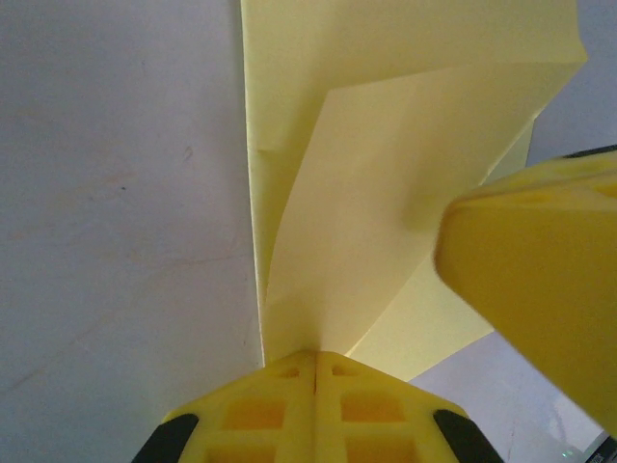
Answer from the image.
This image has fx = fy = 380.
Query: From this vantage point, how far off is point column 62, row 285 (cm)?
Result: 5.7 cm or so.
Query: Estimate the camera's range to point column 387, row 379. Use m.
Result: About 0.075 m from the camera.
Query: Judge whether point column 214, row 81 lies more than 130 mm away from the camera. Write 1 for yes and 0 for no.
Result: 0
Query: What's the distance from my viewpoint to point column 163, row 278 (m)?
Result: Its depth is about 0.066 m.
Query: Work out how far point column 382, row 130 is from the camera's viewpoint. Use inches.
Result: I'd say 3.2 in.
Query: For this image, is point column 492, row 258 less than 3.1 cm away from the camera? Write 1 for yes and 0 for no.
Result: 0
